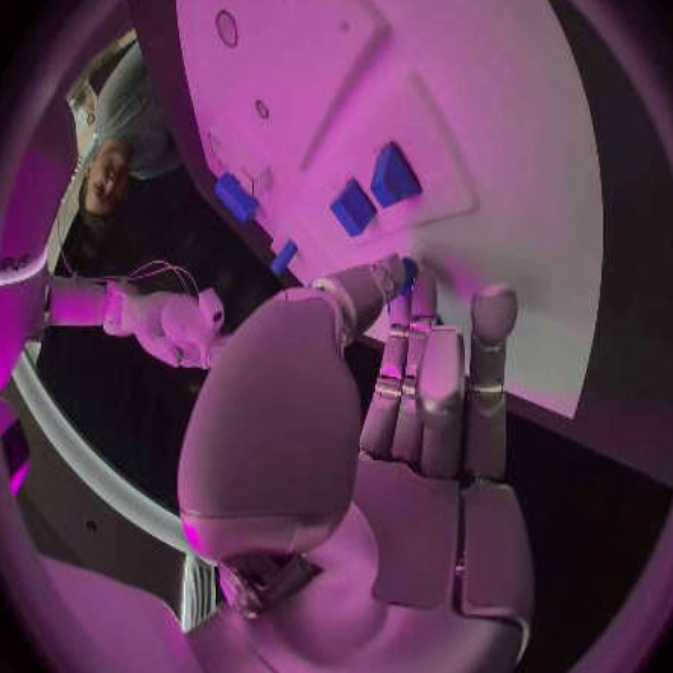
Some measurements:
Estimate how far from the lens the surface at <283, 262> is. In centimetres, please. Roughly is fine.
about 24 cm
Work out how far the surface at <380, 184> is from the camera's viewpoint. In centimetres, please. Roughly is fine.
about 7 cm
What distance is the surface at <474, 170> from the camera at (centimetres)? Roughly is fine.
about 6 cm
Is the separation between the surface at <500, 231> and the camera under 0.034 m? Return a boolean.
false
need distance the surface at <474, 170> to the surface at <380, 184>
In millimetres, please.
about 39 mm
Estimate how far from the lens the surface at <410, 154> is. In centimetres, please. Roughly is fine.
about 7 cm
